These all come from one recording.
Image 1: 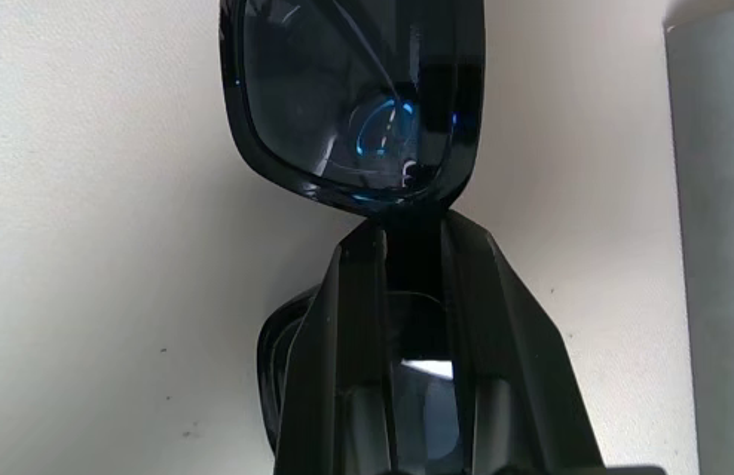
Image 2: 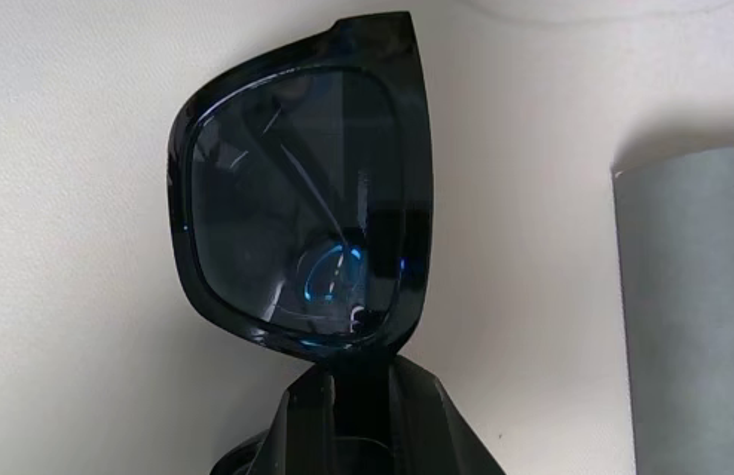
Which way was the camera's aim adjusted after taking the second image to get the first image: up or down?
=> down
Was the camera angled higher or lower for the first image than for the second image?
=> lower
